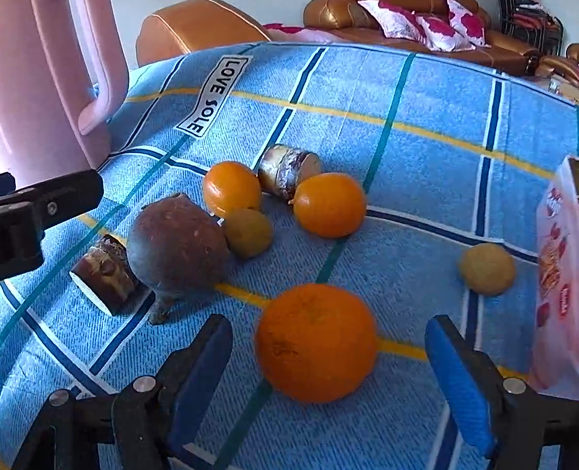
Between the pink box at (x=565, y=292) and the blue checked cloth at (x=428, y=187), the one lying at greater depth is the blue checked cloth.
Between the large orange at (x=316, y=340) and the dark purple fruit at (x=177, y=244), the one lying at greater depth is the dark purple fruit.
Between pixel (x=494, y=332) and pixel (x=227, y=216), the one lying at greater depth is pixel (x=227, y=216).
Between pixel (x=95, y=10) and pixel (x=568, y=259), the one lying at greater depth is pixel (x=95, y=10).
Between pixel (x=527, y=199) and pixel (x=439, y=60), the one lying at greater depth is pixel (x=439, y=60).
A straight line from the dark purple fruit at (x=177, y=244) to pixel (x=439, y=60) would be 24.7 centimeters long.
